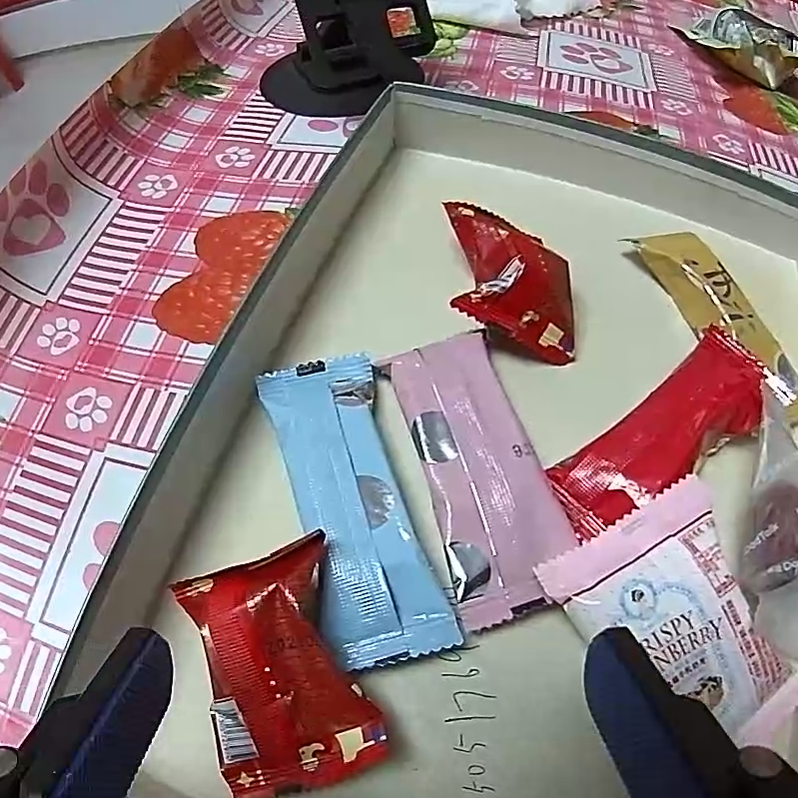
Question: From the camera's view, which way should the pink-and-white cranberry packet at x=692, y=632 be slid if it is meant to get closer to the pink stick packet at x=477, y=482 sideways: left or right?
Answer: left

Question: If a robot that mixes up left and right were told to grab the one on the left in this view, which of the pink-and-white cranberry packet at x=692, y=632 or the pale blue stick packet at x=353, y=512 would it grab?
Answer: the pink-and-white cranberry packet

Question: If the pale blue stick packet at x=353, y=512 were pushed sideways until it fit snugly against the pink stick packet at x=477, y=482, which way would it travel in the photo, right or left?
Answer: right

